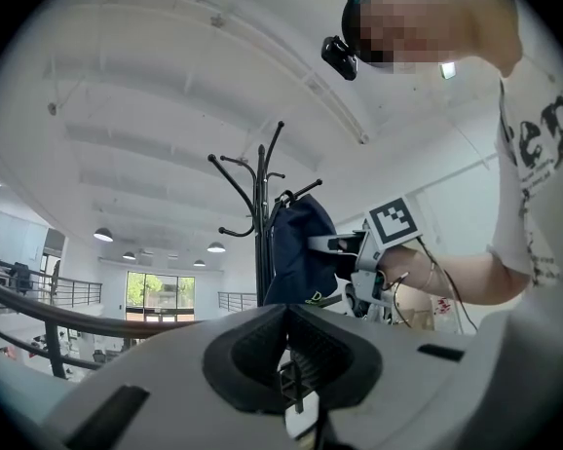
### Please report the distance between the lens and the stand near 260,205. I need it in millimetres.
Around 460 mm

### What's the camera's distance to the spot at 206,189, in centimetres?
Around 371 cm

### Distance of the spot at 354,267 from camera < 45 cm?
Yep

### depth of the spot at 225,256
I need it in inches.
Around 258 in

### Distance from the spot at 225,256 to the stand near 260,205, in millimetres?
Around 6787 mm

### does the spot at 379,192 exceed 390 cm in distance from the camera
Nope

